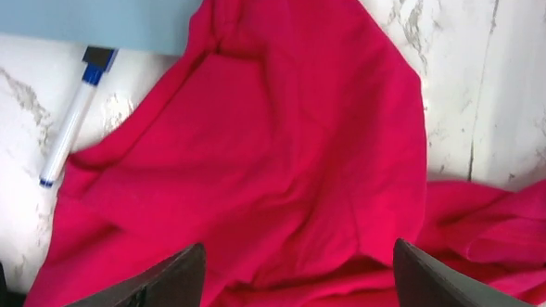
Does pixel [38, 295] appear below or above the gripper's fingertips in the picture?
below
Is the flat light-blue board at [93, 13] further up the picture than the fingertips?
yes
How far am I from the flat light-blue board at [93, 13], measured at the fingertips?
about 0.180m
